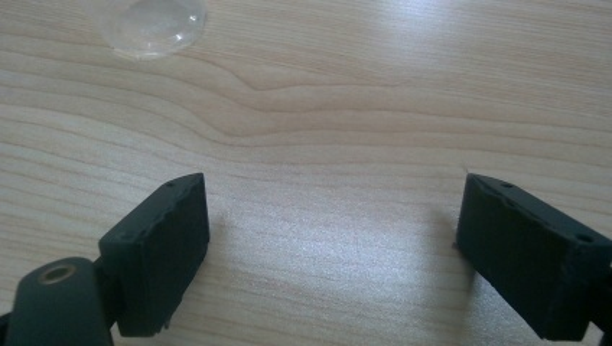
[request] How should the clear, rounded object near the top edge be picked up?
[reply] Gently, with a light grip on its sides
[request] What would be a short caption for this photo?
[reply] Open gripper above a wood-grain tabletop
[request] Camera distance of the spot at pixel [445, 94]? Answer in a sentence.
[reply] In this image, the depth of the spot at pixel [445, 94] is roughly 13.3 centimeters.
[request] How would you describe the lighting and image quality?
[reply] The image is slightly grainy, with soft light reflecting off the surface.
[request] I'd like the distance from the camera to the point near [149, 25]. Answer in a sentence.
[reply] Relative to the camera, the point near [149, 25] sits at a depth of 15.3 centimeters.
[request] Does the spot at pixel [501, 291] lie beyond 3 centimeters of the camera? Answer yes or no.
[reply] Yes
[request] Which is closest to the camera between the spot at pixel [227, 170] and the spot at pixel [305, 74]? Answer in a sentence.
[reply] Of the two, the spot at pixel [227, 170] and the spot at pixel [305, 74], the one nearest the camera is the spot at pixel [227, 170].
